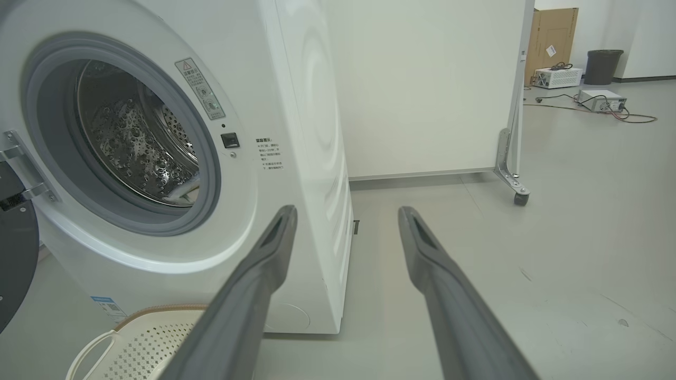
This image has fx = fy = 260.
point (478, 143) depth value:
955 millimetres
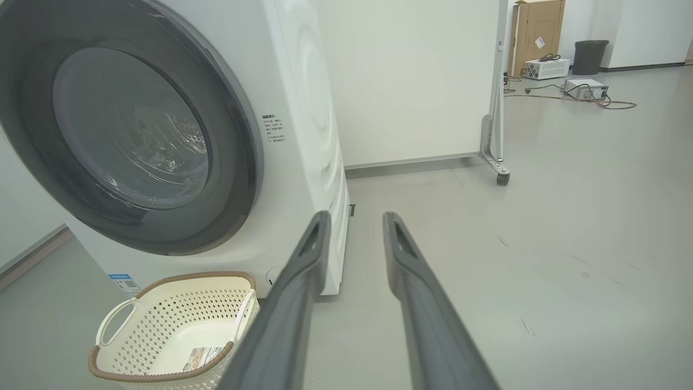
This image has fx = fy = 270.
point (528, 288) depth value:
591 millimetres
